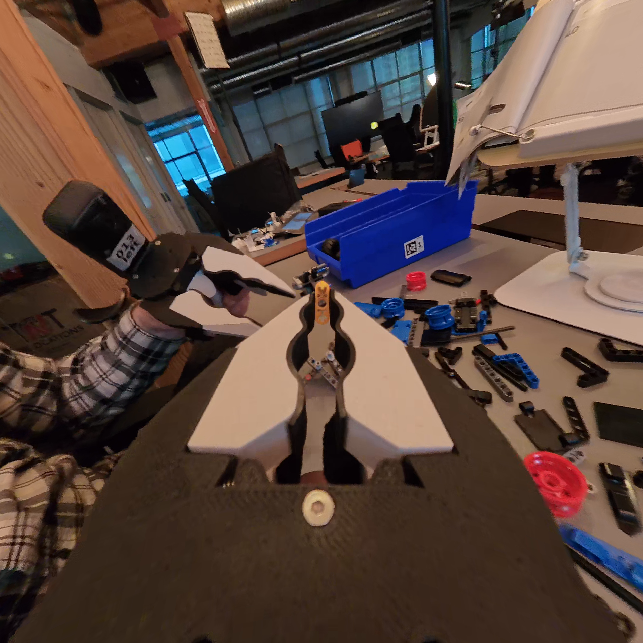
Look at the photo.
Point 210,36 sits 208.9 cm from the camera.
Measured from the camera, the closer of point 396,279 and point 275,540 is point 275,540.
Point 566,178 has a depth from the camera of 27.4 cm.
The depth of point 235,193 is 115.6 cm.
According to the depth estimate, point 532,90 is 26.9 cm from the camera.
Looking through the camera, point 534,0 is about 151.0 cm away.
